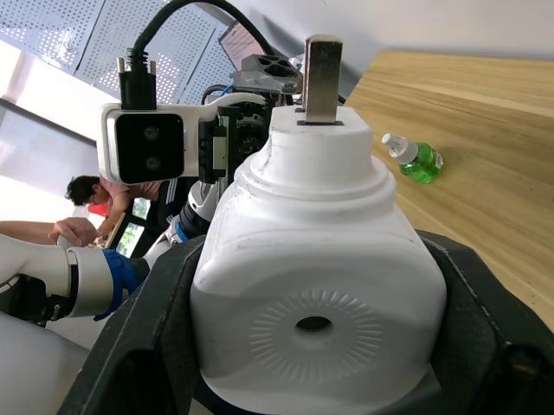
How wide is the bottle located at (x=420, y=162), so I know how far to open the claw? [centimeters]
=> My estimate is 4 cm.
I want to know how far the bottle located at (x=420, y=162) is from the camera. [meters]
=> About 0.40 m from the camera.
